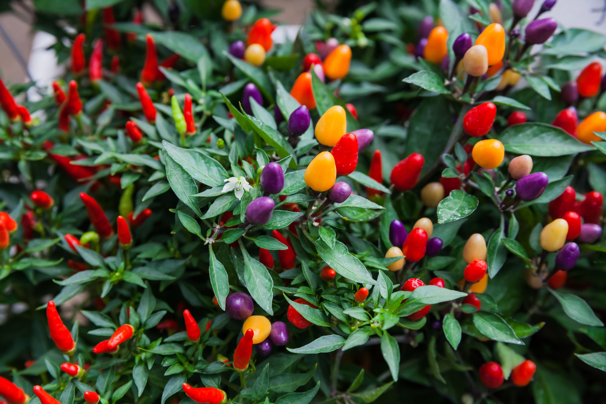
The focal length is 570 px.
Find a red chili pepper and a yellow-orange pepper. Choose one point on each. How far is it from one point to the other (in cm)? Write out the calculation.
Red chili pepper: at (59, 330), depth ≈ 26.0 cm
Yellow-orange pepper: at (493, 42), depth ≈ 27.3 cm
Offset in the image plane ≈ 24.5 cm
Depth offset = 27.3 - 26.0 = 1.3 cm
Total distance = sqrt(offset in the image plane^2 + depth offset^2) = sqrt(24.5^2 + 1.3^2) = 24.5 cm
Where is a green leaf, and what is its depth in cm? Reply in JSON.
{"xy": [540, 140], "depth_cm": 29.7}
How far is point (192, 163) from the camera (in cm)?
24.5
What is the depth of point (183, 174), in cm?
25.0
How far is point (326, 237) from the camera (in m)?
0.244
